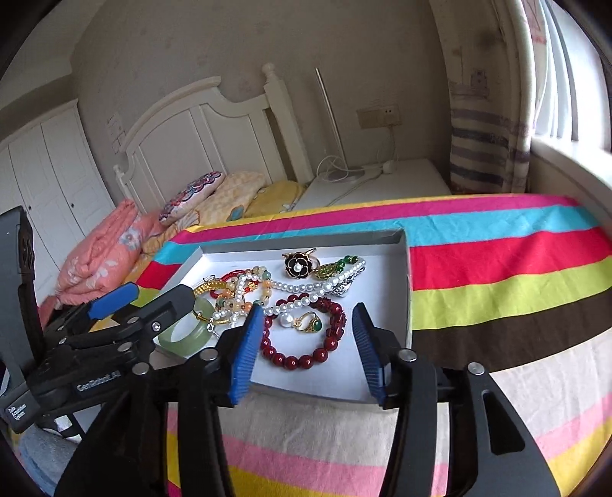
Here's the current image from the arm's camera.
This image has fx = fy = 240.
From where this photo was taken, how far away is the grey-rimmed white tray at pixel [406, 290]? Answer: Looks like 167 mm.
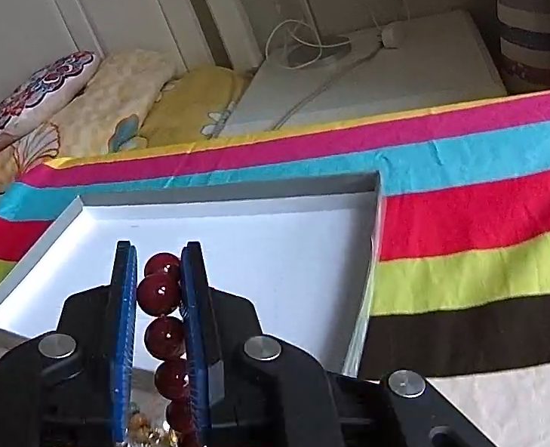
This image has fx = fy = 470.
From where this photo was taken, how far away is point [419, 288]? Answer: Looks like 274 mm.
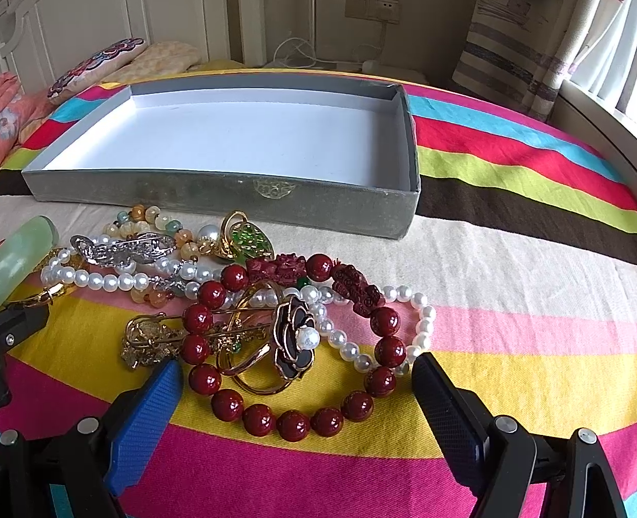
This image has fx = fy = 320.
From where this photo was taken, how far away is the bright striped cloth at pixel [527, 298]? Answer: Looks like 143 mm.
